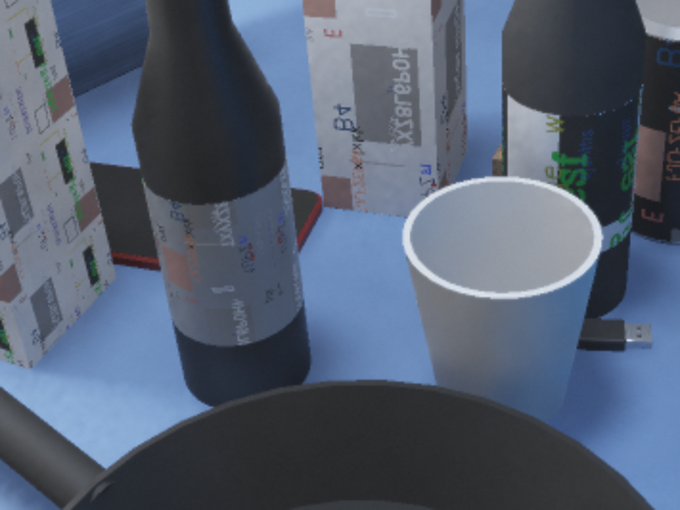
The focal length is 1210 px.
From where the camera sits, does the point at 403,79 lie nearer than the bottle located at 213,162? no
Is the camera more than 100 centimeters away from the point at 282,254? no
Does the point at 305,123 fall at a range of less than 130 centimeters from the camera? yes
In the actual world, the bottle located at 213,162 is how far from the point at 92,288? 17 centimeters
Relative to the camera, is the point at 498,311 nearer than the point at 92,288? yes
